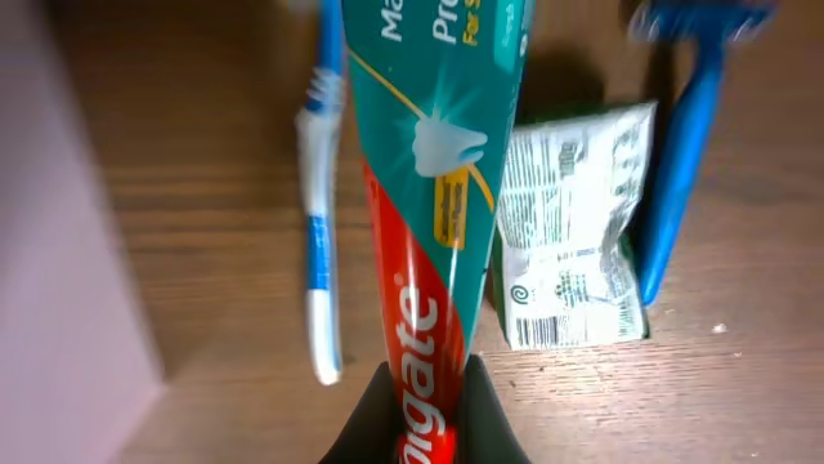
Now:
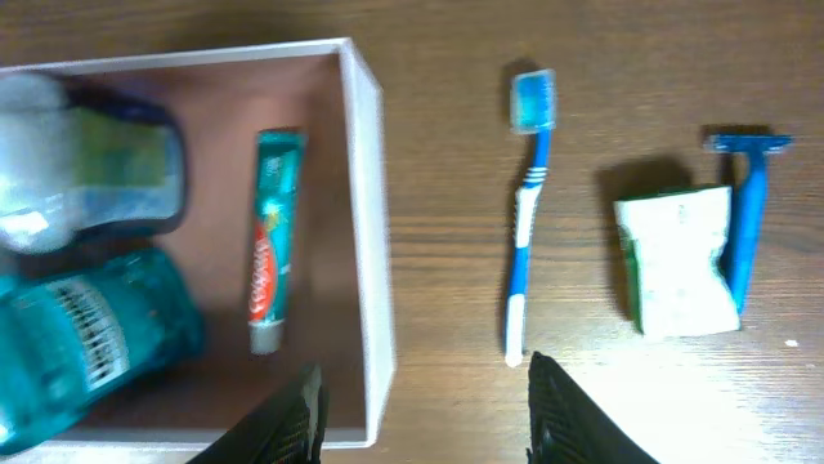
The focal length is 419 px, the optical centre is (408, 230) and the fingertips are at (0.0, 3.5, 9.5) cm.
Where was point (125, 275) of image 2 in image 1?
out of view
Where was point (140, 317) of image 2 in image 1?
out of view
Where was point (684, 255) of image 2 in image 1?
[570, 227]
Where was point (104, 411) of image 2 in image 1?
out of view
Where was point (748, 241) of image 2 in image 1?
[677, 194]
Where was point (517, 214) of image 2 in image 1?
[302, 159]
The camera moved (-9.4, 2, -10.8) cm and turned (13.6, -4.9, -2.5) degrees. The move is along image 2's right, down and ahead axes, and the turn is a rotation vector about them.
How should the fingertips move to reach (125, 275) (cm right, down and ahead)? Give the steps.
In image 1: out of view, so can't triangulate
Estimated depth ≈ 25.4 cm
Right of the camera = (x − centre x) × depth ÷ focal length = (125 − 408) × 25.4 ÷ 419 = -17.2 cm
Down from the camera = (y − centre y) × depth ÷ focal length = (275 − 230) × 25.4 ÷ 419 = 2.7 cm
Offset = (right, down, depth) − fingertips = (-17.2, 2.7, 25.4) − (0.0, 3.5, 9.5) = (-17.2, -0.8, 15.9) cm
Is that point where the fingertips would close? no
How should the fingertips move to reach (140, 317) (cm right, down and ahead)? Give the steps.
In image 1: out of view, so can't triangulate
Estimated depth ≈ 24.6 cm
Right of the camera ≈ -15.9 cm
Down from the camera ≈ 5.2 cm
Offset = (right, down, depth) − fingertips = (-15.9, 5.2, 24.6) − (0.0, 3.5, 9.5) = (-15.9, 1.7, 15.1) cm
Is that point where the fingertips would close? no
